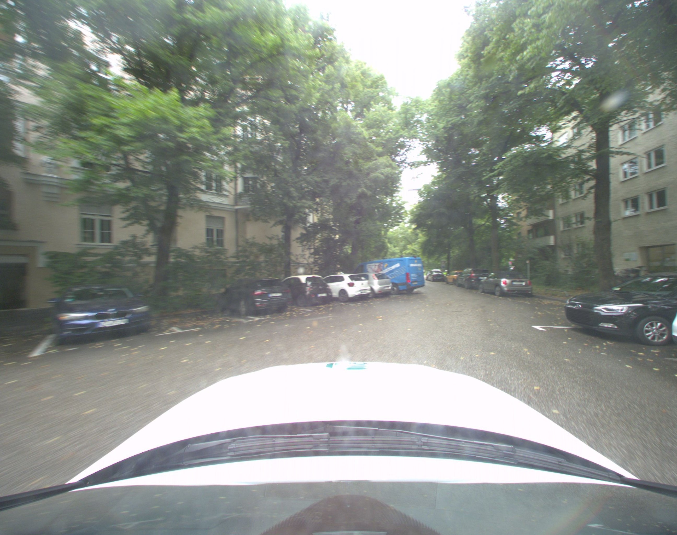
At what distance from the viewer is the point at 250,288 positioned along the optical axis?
951 centimetres

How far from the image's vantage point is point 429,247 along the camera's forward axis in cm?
3978

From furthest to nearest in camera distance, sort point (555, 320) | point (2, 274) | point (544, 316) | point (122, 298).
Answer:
point (2, 274), point (544, 316), point (555, 320), point (122, 298)

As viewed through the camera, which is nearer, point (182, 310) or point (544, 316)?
point (544, 316)

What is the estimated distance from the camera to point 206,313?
1148 cm

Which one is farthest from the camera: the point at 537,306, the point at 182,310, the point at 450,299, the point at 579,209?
the point at 579,209

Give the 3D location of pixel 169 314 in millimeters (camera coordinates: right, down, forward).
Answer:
(-7230, 2009, 10561)

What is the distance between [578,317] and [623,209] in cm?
2167

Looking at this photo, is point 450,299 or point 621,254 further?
point 621,254

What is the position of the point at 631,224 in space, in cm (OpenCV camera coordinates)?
(2141, -306, 1880)

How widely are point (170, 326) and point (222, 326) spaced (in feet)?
6.75

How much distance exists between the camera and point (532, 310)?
9.29 m

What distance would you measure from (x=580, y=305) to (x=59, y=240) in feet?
70.6

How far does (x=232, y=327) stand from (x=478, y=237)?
34.0 m

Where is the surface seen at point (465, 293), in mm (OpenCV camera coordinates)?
(7671, 1723, 15939)

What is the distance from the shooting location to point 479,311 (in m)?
9.10

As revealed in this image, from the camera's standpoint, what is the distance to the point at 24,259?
12383 millimetres

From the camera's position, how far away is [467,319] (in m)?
7.70

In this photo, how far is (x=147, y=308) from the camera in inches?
279

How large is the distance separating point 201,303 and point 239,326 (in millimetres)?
5799

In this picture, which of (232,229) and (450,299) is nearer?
(450,299)

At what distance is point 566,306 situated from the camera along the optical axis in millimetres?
6414

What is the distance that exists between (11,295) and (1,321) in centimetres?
1334
